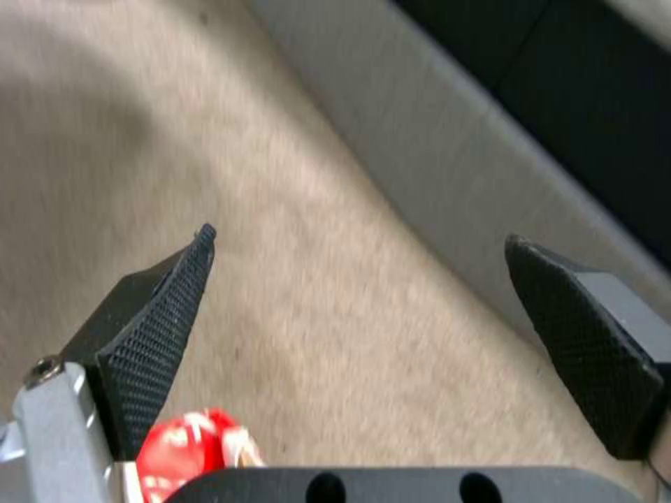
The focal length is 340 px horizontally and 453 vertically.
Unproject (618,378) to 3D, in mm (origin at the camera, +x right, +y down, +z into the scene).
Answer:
(65, 22, 76)

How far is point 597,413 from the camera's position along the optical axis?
3.27 inches

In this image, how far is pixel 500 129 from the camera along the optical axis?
0.41 m

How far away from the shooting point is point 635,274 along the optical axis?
1.338 ft

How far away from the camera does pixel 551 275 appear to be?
0.10 m

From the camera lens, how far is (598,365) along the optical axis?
8.2cm

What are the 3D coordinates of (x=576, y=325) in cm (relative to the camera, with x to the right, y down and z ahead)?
(6.4, 1.5, 8.8)

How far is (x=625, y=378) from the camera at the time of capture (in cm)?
7.5

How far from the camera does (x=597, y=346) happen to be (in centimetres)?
8.2

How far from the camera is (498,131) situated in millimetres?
414

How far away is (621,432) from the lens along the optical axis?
7.6 centimetres
